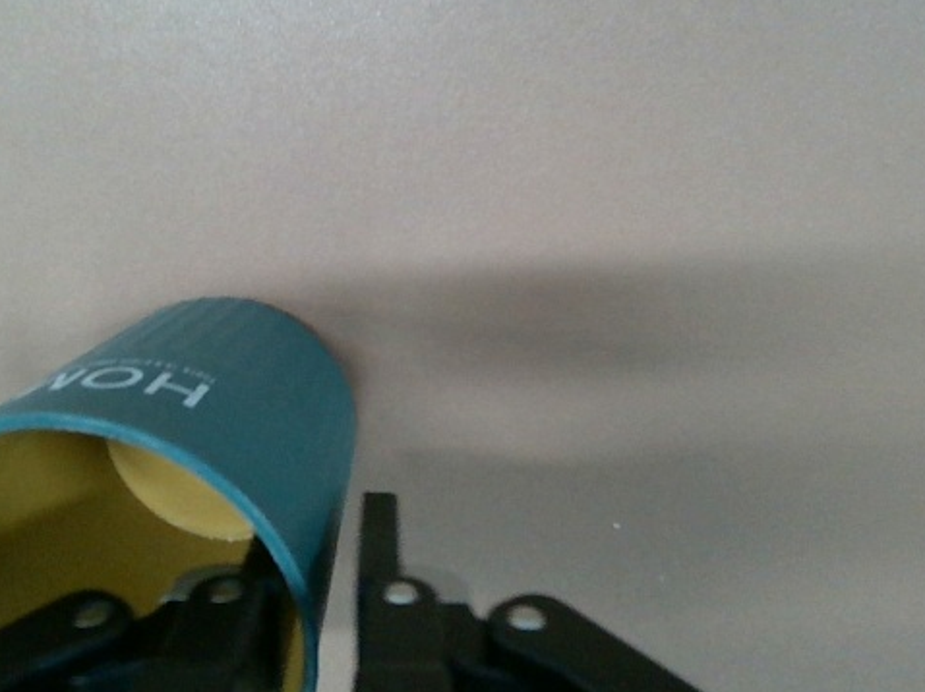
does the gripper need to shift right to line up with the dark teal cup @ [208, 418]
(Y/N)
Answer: N
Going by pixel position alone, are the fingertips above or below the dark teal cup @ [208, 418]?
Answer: below
